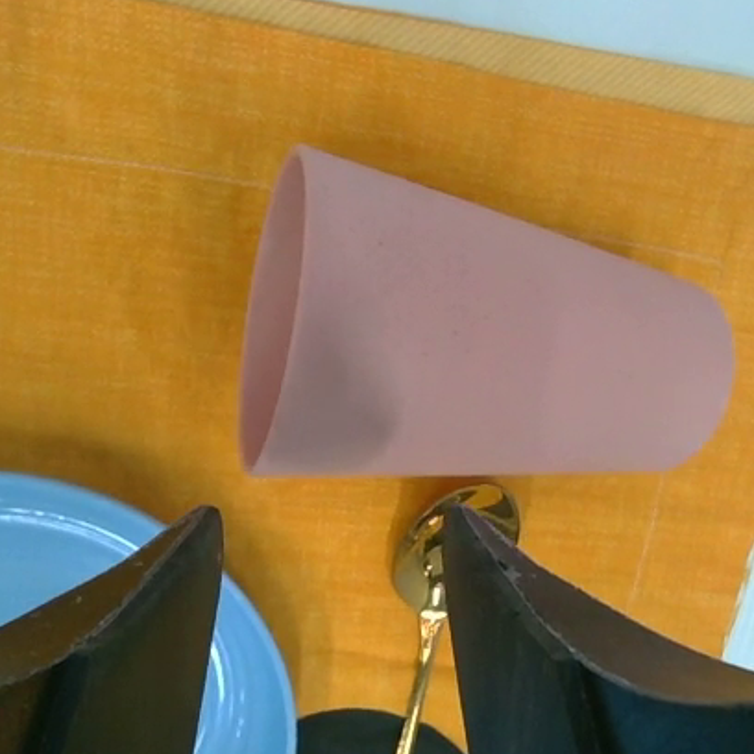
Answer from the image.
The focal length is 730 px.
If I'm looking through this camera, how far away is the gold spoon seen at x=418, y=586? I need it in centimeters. About 25.9 cm.
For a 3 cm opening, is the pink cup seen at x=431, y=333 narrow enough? No.
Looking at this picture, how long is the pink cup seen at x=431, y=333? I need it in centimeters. About 13.9 cm.
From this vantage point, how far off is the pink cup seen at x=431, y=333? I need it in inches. About 6.7 in.
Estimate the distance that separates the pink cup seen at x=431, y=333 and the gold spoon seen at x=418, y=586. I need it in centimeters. About 12.1 cm.
